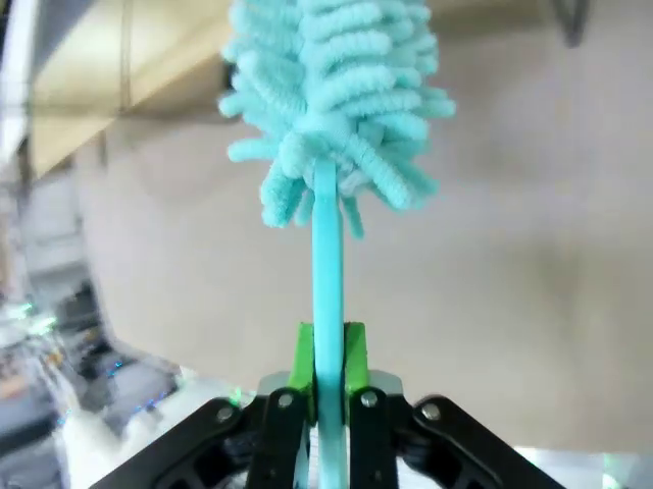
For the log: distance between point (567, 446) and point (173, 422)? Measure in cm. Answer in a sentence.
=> Point (567, 446) and point (173, 422) are 74.1cm apart.
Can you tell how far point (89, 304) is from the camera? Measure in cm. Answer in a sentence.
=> In this image, the depth of point (89, 304) is roughly 231.2cm.
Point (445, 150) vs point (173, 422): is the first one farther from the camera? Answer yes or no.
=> No
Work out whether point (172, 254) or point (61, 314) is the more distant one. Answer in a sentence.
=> Of point (172, 254) and point (61, 314), the more remote from the camera is point (61, 314).
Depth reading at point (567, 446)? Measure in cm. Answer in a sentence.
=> Point (567, 446) lies at roughly 30.7cm from the camera.
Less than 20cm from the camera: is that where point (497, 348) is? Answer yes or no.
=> No
